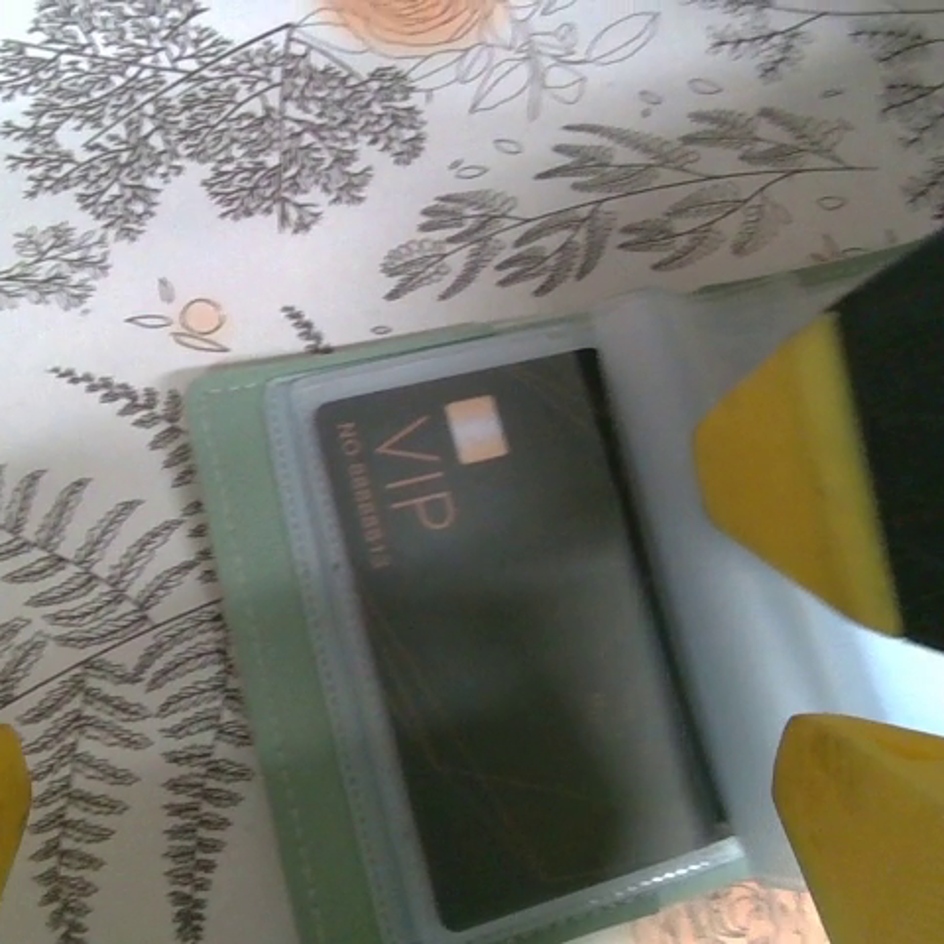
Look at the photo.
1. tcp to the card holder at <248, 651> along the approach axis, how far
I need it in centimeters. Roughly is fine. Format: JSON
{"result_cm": 3}
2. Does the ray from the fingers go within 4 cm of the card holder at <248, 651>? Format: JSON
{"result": true}
